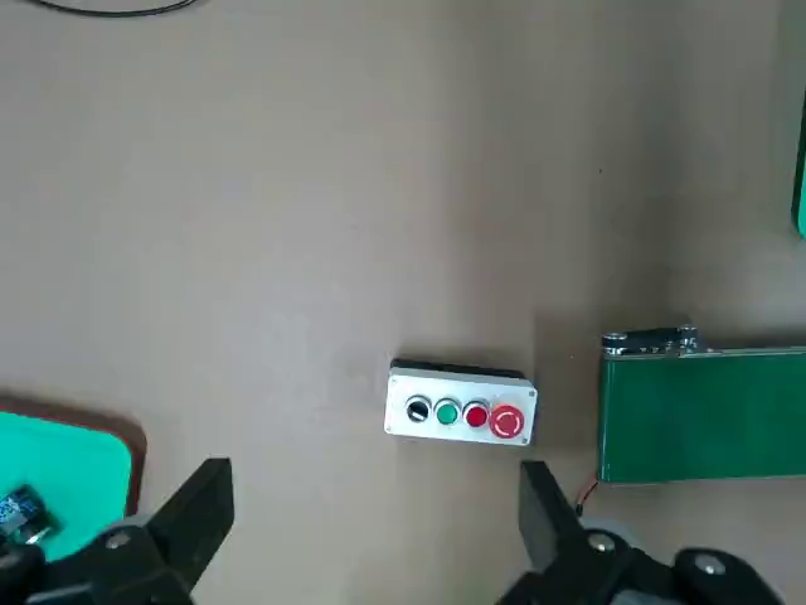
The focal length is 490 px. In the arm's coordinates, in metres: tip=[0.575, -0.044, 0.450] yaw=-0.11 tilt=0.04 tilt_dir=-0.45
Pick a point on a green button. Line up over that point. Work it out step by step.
Green button: at (446, 410)
Where the gripper would land: (391, 299)
Error right in the picture ≈ 0.060 m
Error up in the picture ≈ -0.116 m
Picture right, in the arm's axes = (cos(yaw), sin(yaw)) = (cos(-0.11), sin(-0.11)) = (0.994, -0.110)
Picture up, in the arm's axes = (-sin(yaw), cos(yaw)) = (0.110, 0.994)
Move = error right × picture right + error up × picture up = 0.060 × (0.994, -0.110) + (-0.116) × (0.110, 0.994) = (0.047, -0.122) m
New position = tip + move = (0.575, -0.044) + (0.047, -0.122) = (0.622, -0.166) m
Length of the move = √(0.047² + (-0.122)²) = 0.131 m
Lined up before moving (within 0.02 m)? 0.131 ≥ 0.02, so no
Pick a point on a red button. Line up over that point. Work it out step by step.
Red button: at (508, 419)
Where the gripper would land: (391, 299)
Error right in the picture ≈ 0.128 m
Error up in the picture ≈ -0.124 m
Picture right, in the arm's axes = (cos(yaw), sin(yaw)) = (cos(-0.11), sin(-0.11)) = (0.994, -0.110)
Picture up, in the arm's axes = (-sin(yaw), cos(yaw)) = (0.110, 0.994)
Move = error right × picture right + error up × picture up = 0.128 × (0.994, -0.110) + (-0.124) × (0.110, 0.994) = (0.114, -0.137) m
New position = tip + move = (0.575, -0.044) + (0.114, -0.137) = (0.689, -0.181) m
Length of the move = √(0.114² + (-0.137)²) = 0.178 m
Lined up before moving (within 0.02 m)? 0.178 ≥ 0.02, so no
